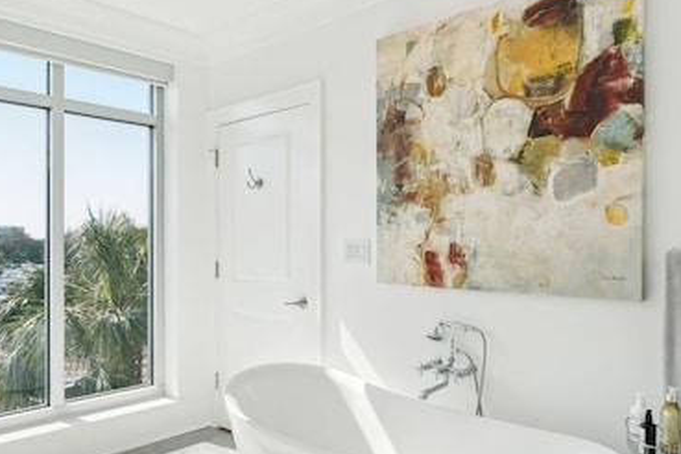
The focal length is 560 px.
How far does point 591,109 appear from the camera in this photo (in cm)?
201

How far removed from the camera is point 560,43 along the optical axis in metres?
2.11

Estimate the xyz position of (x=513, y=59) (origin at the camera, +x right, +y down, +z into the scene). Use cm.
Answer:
(70, -66, 225)

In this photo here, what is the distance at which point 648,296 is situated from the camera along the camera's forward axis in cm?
190

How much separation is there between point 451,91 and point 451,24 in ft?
0.94

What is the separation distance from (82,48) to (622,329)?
318 cm

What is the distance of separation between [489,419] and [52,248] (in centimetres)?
261

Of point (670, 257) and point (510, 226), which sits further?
point (510, 226)

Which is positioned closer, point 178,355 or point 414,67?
point 414,67

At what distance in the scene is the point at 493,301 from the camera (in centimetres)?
234

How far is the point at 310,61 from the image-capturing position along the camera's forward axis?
3150 millimetres

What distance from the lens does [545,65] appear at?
215 centimetres

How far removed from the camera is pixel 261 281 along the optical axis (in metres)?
3.47

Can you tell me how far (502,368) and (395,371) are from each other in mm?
591

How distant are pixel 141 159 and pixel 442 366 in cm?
246

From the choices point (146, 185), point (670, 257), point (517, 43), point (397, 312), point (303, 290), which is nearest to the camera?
point (670, 257)

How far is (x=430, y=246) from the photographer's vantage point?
8.32 ft

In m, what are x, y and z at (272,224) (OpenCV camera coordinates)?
(-0.40, -0.01, 3.39)

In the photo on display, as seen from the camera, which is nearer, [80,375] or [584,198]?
[584,198]

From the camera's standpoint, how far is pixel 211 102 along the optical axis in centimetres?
386

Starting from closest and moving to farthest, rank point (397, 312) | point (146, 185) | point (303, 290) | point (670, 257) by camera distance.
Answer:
point (670, 257), point (397, 312), point (303, 290), point (146, 185)

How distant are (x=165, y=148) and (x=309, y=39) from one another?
1302 mm

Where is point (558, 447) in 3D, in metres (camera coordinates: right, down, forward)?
(0.76, 0.77, 1.91)
